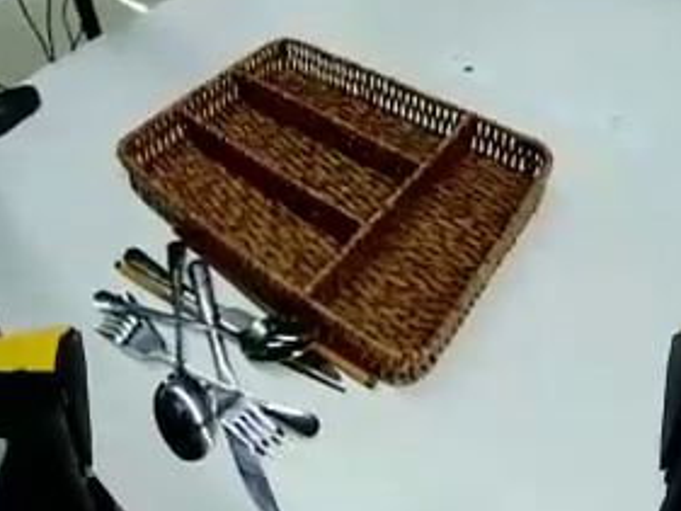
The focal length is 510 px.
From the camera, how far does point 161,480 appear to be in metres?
0.336

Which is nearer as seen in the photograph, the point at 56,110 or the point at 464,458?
the point at 464,458

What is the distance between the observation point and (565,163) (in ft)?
1.632

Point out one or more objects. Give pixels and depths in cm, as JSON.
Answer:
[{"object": "empty wicker tray", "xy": [502, 199], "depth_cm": 47.2}]

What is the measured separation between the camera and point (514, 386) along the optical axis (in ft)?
1.209

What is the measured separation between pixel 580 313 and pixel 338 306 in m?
0.201

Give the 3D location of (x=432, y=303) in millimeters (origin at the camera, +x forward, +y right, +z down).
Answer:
(414, 74, 41)

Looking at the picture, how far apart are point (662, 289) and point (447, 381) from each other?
8.46 inches

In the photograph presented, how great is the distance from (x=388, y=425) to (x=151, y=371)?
0.613ft

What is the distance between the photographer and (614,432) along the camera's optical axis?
0.334 meters

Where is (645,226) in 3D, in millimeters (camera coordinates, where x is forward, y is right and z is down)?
(440, 297, -12)

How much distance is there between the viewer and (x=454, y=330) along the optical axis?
0.386 meters

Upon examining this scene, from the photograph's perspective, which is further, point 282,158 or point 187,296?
point 282,158

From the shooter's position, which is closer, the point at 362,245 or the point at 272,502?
the point at 272,502

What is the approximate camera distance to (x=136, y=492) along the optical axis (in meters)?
0.329

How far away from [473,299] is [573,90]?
1.156 ft

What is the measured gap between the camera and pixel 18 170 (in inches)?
20.75

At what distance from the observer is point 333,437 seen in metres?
0.357
